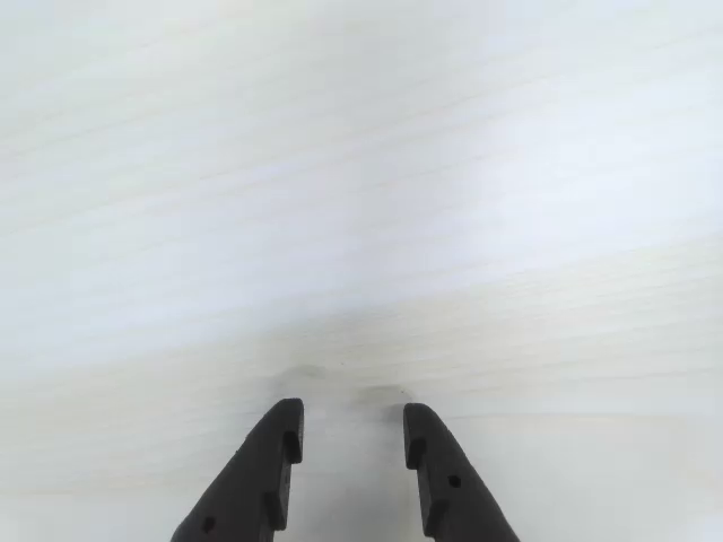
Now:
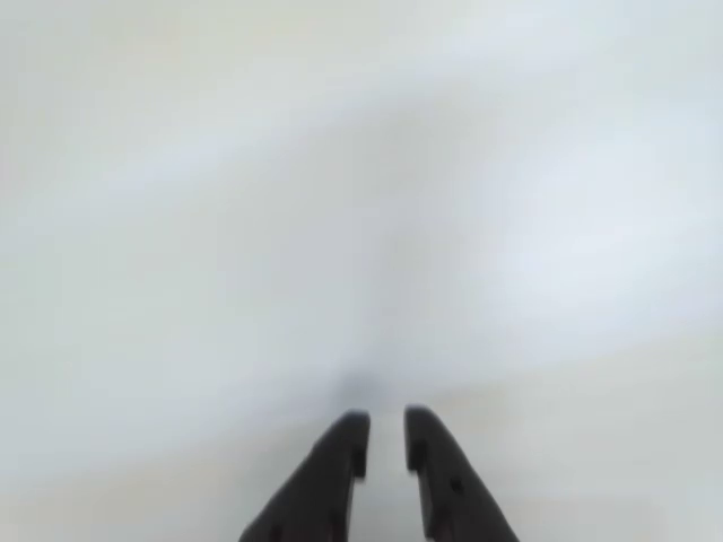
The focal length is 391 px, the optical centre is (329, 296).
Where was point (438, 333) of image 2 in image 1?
[439, 230]
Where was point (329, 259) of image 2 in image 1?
[316, 140]
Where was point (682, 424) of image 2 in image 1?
[697, 334]
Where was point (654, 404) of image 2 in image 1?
[669, 312]
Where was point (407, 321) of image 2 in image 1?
[403, 215]
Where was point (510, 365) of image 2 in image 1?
[516, 266]
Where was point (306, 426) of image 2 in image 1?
[285, 331]
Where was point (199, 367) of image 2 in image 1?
[163, 265]
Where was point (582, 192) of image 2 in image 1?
[617, 66]
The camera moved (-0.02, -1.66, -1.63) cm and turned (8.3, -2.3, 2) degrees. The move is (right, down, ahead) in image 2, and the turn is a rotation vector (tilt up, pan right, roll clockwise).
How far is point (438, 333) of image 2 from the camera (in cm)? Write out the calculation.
In image 1: (439, 230)
Lens distortion: small
With the camera's turn undone = (439, 230) rotated by (-8.3, 2.3, -2) degrees = (453, 283)
Shift in y = 283 - 333 = -50 px
Pixels from centre = 283 - 296 = -13 px
Depth = (focal length * move down - pixels from centre * move ahead) / shift = (391 * (-1.66) - (-13) * (-1.63)) / (-50) = (-649.06 - 21.19) / (-50) = -670.25 / (-50) = 13.4 cm
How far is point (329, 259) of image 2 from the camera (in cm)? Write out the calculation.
In image 1: (316, 140)
Lens distortion: small
With the camera's turn undone = (316, 140) rotated by (-8.3, 2.3, -2) degrees = (328, 203)
Shift in y = 203 - 259 = -56 px
Pixels from centre = 203 - 296 = -93 px
Depth = (focal length * move down - pixels from centre * move ahead) / shift = (391 * (-1.66) - (-93) * (-1.63)) / (-56) = (-649.06 - 151.59) / (-56) = -800.65 / (-56) = 14.3 cm
